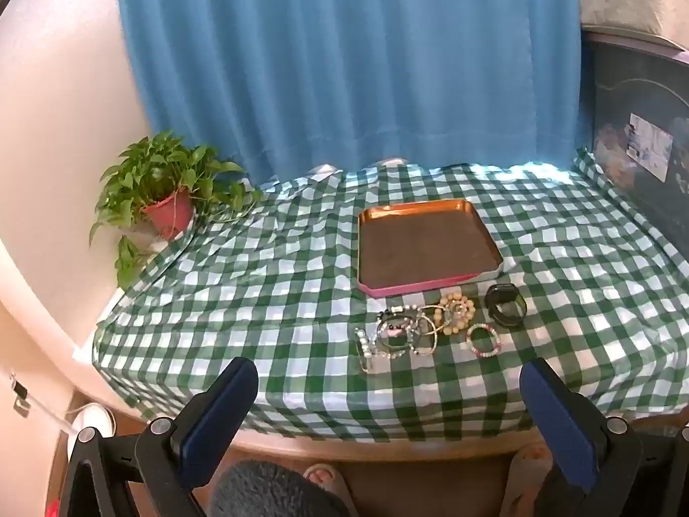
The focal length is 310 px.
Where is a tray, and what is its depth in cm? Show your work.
Pixel: (435, 244)
Opposite edges: (358, 254), (491, 238)
Size in the image = √((491 - 358)² + (254 - 238)²) = 134 px
True size ≈ 26.1 cm
Depth = focal length · true size / size in the image = 310 · 26.1 / 134 = 60.4 cm
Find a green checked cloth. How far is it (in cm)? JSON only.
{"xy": [262, 287], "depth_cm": 54.9}
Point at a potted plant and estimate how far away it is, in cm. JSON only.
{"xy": [161, 180], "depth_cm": 59.9}
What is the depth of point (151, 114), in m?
0.656
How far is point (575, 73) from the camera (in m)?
0.547
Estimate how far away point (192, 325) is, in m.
0.488
